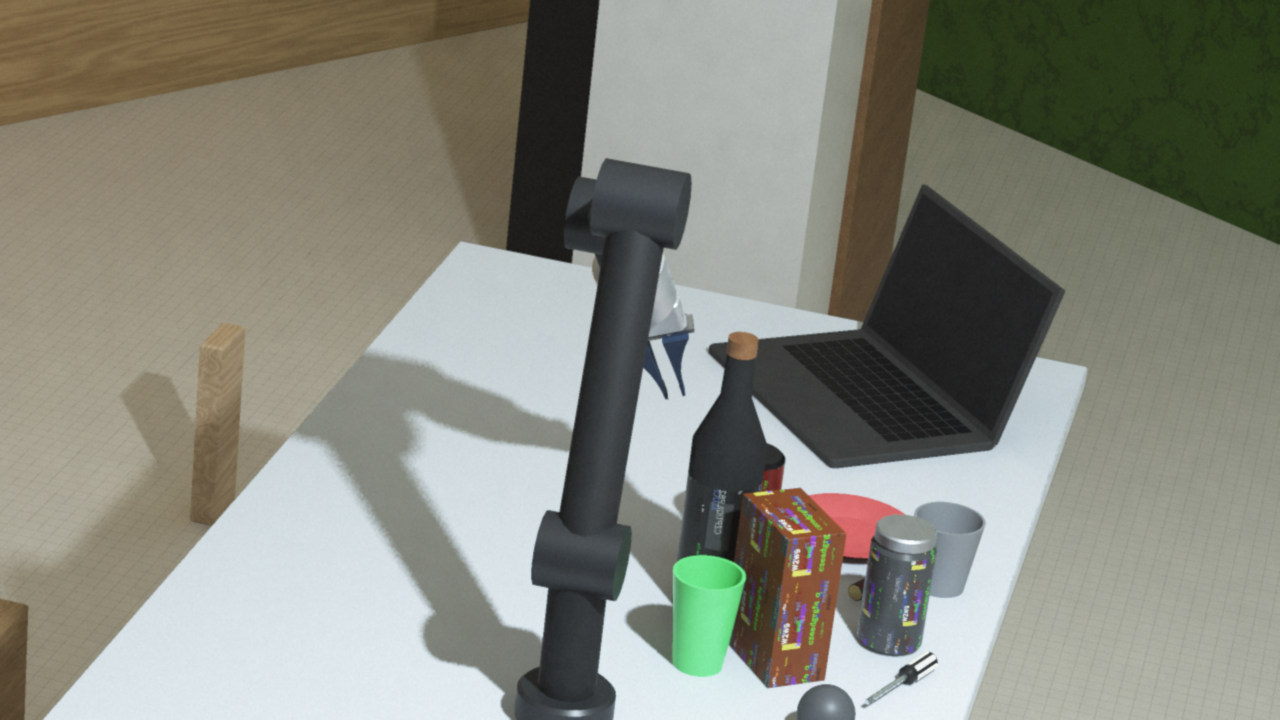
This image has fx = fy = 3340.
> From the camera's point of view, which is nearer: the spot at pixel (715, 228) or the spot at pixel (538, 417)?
spot at pixel (538, 417)
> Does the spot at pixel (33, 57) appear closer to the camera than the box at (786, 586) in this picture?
No.
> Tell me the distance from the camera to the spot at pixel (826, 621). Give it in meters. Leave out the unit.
3.27
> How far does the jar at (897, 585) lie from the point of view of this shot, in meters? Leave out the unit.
3.33
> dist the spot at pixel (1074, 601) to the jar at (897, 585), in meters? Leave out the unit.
2.12
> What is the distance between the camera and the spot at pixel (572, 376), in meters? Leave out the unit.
3.89
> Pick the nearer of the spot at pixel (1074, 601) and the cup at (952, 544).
cup at (952, 544)
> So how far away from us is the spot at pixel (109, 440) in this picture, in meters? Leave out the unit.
5.55
